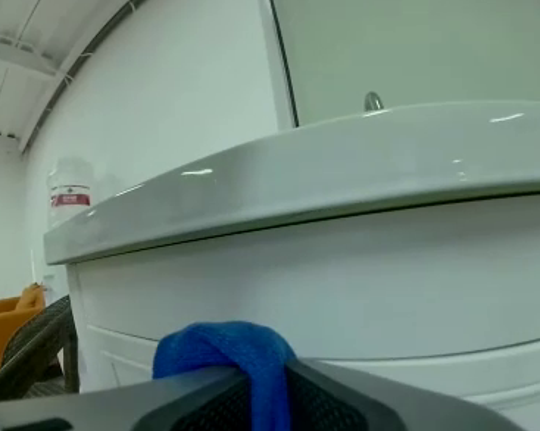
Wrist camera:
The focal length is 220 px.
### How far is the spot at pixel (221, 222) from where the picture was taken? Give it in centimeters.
14.0 cm

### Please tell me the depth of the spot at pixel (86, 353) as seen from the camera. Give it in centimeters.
25.1 cm

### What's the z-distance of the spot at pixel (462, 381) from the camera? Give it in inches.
3.6 in

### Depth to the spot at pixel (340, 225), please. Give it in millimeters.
131 mm

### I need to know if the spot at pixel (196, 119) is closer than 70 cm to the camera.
no

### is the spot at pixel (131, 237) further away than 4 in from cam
yes

